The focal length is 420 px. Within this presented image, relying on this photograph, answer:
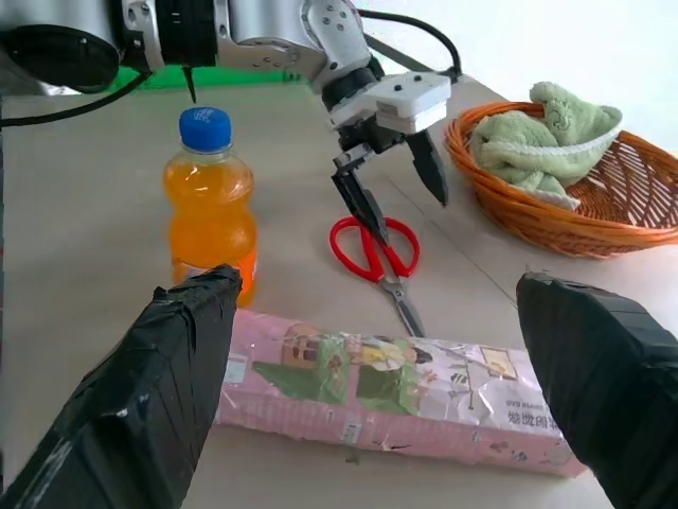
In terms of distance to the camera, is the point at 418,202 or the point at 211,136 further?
the point at 418,202

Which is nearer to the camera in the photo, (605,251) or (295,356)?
(295,356)

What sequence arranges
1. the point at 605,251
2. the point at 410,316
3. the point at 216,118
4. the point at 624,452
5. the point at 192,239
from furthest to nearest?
1. the point at 605,251
2. the point at 410,316
3. the point at 192,239
4. the point at 216,118
5. the point at 624,452

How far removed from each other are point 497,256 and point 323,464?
0.892 feet

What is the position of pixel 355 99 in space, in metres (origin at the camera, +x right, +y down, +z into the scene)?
(0.016, -0.107, 0.289)

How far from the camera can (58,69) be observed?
24.9 centimetres

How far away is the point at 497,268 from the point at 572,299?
0.35 m

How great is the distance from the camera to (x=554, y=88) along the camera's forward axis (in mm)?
497

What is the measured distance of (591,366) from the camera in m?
0.07

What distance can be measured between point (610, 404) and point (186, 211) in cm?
23.3

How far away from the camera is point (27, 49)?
0.24 m

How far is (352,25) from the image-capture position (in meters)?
0.29

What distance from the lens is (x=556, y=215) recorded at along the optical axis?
1.278 feet

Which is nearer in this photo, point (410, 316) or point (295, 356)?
point (295, 356)

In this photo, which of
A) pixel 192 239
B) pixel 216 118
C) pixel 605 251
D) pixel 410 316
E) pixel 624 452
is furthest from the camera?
pixel 605 251

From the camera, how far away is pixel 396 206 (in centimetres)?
46.3

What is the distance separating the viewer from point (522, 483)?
10.08 inches

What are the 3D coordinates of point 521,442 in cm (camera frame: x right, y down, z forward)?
(10.7, 10.7, 23.6)

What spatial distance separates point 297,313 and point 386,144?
0.15m

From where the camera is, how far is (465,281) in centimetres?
38.7

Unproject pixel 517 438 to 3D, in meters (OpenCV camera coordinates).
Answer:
(0.104, 0.103, 0.233)

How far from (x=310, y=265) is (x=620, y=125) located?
0.39 metres

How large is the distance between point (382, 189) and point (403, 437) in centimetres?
30.8
